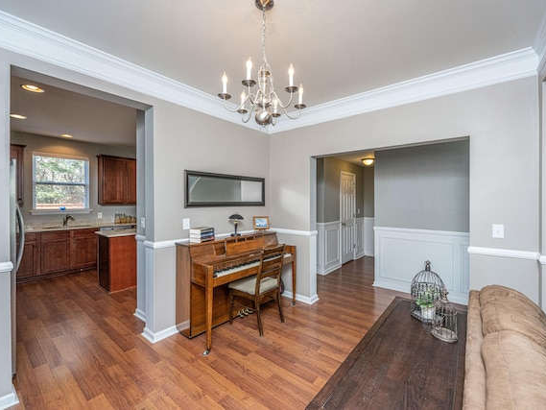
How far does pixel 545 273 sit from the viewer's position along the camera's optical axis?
195cm

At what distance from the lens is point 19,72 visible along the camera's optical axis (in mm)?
1957

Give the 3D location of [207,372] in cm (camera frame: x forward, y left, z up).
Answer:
(216, 54, -138)

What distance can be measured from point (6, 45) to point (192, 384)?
278 cm

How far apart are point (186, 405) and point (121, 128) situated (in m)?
4.01

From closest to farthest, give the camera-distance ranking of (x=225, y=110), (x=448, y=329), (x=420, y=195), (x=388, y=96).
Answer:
(x=448, y=329) < (x=388, y=96) < (x=225, y=110) < (x=420, y=195)

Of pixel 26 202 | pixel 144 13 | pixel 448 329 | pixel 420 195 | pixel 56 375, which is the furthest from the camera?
pixel 26 202

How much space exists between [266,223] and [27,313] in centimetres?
314

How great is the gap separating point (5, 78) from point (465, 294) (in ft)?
17.0

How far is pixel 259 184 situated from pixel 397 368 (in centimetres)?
289

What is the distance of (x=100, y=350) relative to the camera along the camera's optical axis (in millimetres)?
2470

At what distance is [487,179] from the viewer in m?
2.26

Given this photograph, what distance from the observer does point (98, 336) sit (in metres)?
2.72

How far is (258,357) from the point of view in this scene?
232 centimetres

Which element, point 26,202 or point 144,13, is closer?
point 144,13

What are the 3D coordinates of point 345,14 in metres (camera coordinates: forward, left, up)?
(1.67, -0.48, 1.24)

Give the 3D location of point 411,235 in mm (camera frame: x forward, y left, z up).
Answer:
(3916, -2132, -473)

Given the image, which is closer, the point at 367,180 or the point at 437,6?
the point at 437,6

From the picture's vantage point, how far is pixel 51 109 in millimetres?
3481

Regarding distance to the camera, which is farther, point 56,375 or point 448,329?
point 56,375

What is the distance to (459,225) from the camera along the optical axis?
3519 millimetres

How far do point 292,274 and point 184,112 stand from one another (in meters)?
2.43

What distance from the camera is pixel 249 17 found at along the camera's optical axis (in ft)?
5.65
